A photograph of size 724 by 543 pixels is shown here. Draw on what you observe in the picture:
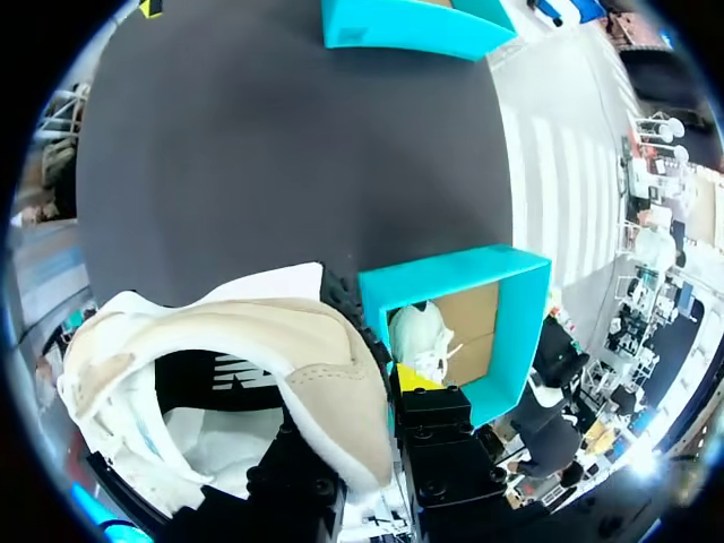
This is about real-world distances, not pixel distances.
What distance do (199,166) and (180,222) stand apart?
96 mm

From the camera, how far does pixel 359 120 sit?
31.2cm

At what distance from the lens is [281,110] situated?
0.905 feet

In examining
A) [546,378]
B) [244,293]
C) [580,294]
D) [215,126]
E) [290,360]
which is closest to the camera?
[290,360]

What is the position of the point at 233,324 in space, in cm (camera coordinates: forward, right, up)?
(7.6, -5.4, -1.7)

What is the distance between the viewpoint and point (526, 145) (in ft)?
3.963

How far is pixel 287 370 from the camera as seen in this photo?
0.228 feet

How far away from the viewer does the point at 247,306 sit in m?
0.087

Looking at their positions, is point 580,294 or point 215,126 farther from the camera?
point 580,294

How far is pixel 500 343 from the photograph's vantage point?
1.617 feet

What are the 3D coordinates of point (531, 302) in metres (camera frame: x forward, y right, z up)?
(0.381, 0.288, -0.046)

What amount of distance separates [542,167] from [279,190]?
5.883 feet

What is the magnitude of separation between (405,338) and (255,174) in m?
0.350

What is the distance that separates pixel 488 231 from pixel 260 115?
0.455m

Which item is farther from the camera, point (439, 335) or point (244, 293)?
point (439, 335)

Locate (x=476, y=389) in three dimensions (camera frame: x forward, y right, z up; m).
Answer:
(0.525, 0.253, -0.285)

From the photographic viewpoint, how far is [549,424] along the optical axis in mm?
925

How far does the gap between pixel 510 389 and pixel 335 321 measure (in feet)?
1.835

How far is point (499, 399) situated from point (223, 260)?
0.653m

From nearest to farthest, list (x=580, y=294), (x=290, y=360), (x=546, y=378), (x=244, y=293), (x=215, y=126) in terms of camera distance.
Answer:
(x=290, y=360), (x=244, y=293), (x=215, y=126), (x=546, y=378), (x=580, y=294)

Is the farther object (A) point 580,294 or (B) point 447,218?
(A) point 580,294

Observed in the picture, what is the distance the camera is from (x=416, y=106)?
32.2 centimetres

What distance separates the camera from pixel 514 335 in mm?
442
